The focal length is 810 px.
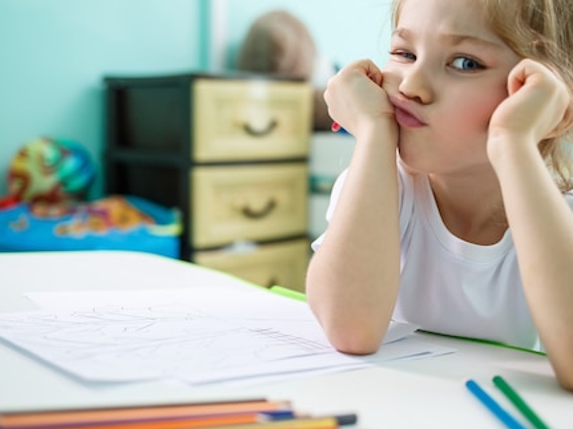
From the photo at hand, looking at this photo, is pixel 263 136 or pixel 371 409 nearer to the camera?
pixel 371 409

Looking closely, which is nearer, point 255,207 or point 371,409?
point 371,409

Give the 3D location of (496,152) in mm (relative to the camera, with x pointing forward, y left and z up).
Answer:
(621, -163, 49)

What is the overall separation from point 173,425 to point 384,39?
0.59 m

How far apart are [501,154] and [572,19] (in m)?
0.22

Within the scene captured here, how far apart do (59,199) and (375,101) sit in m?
1.53

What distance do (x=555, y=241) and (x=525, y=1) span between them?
0.83ft

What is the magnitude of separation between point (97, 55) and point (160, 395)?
192 cm

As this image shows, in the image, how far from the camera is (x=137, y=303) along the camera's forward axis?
72cm

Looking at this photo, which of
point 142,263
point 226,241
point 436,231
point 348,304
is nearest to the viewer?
point 348,304

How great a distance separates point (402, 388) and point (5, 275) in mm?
478

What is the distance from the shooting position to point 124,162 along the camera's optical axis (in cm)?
229

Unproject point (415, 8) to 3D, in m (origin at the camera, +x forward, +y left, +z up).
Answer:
(0.71, -0.11, 0.18)

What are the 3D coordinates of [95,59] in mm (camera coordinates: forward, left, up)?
(2250, 525, 428)

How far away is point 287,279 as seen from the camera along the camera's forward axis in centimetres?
230

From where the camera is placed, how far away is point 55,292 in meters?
0.75

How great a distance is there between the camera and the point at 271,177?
2.18 metres

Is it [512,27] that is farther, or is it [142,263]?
[142,263]

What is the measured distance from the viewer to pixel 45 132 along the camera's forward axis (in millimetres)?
2183

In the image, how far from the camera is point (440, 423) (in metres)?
0.44

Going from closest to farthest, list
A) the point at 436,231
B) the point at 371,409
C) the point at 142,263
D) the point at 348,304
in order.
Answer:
the point at 371,409
the point at 348,304
the point at 436,231
the point at 142,263

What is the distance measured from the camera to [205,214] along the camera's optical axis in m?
2.05

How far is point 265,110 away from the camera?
2131 mm
